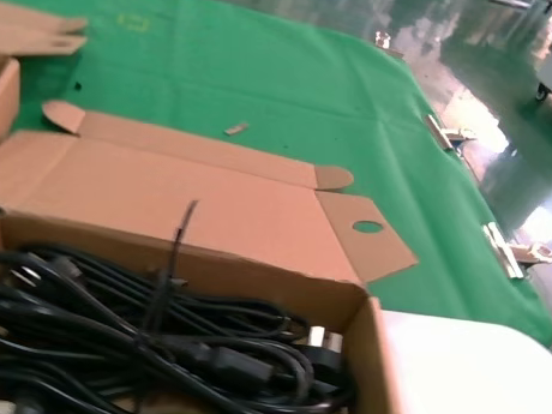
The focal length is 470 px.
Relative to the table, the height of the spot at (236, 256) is 53 mm.
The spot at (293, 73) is 0 mm above the table.
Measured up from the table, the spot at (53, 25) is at 0 mm.
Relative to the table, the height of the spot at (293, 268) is 54 mm.
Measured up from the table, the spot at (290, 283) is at 45 mm.
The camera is 268 mm above the table.
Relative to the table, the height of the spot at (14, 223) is 47 mm.
